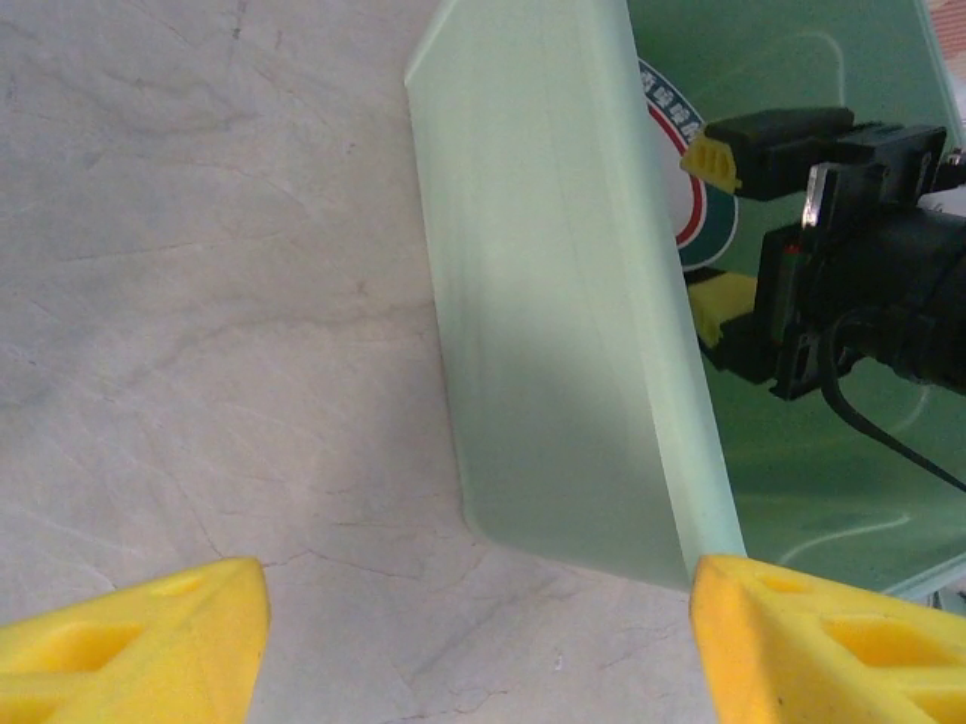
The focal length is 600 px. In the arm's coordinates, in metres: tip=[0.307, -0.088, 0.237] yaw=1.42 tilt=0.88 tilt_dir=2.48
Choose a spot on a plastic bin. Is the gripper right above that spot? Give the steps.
Plastic bin: pixel (592, 448)
Where the gripper would land: (237, 557)
Offset right in the picture ≈ 0.097 m
Offset up in the picture ≈ 0.039 m
Picture right, in the arm's axes = (cos(yaw), sin(yaw)) = (cos(1.42), sin(1.42)) = (0.150, 0.989)
Picture up, in the arm's axes = (-sin(yaw), cos(yaw)) = (-0.989, 0.150)
Move = offset right × picture right + offset up × picture up = 0.097 × (0.150, 0.989) + 0.039 × (-0.989, 0.150) = (-0.024, 0.102) m
Target = tip + move = (0.307, -0.088) + (-0.024, 0.102) = (0.283, 0.014) m
Distance to move = √((-0.024)² + 0.102²) = 0.105 m
Lined up (within 0.02 m)? 0.105 ≥ 0.02, so no
